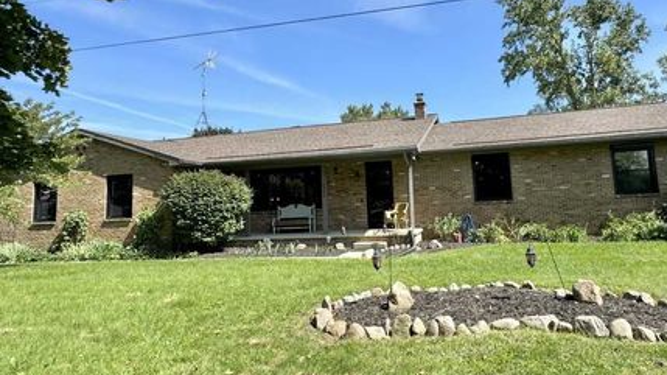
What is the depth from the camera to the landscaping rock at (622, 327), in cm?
512.9
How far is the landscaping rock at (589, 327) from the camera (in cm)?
521.9
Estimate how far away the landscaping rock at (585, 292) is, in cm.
621.5
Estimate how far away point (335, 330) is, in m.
5.695
